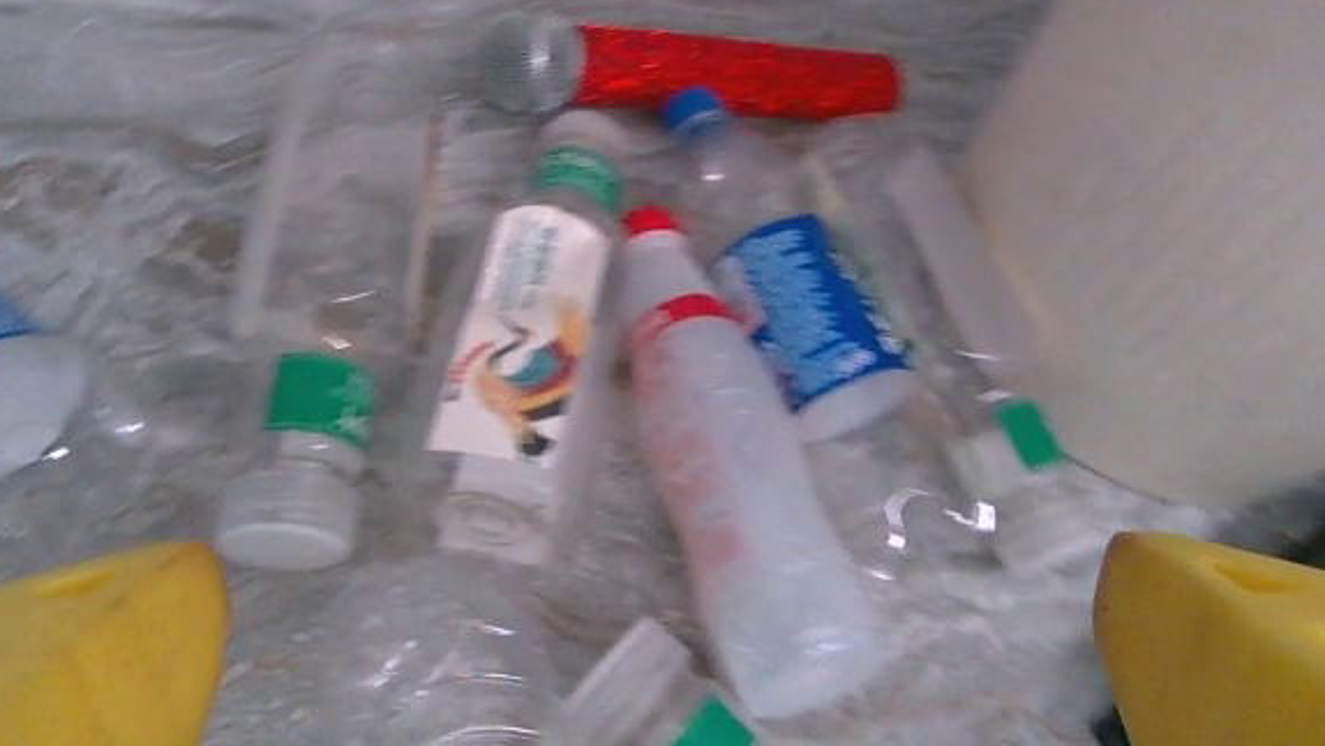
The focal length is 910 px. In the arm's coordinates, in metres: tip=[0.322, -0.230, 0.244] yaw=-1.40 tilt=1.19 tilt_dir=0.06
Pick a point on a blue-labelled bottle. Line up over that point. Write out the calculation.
Blue-labelled bottle: pixel (834, 356)
Spot straight below the gripper: below the picture
Offset right in the picture ≈ 0.113 m
Offset up in the picture ≈ 0.160 m
Picture right, in the arm's axes = (cos(yaw), sin(yaw)) = (cos(-1.40), sin(-1.40)) = (0.170, -0.985)
Picture up, in the arm's axes = (-sin(yaw), cos(yaw)) = (0.985, 0.170)
Move = offset right * picture right + offset up * picture up = 0.113 * (0.170, -0.985) + 0.160 * (0.985, 0.170) = (0.177, -0.084) m
New position = tip + move = (0.322, -0.230) + (0.177, -0.084) = (0.499, -0.314) m
Length of the move = sqrt(0.177^2 + (-0.084)^2) = 0.196 m
Lined up before moving (within 0.02 m)? 0.196 >= 0.02, so no
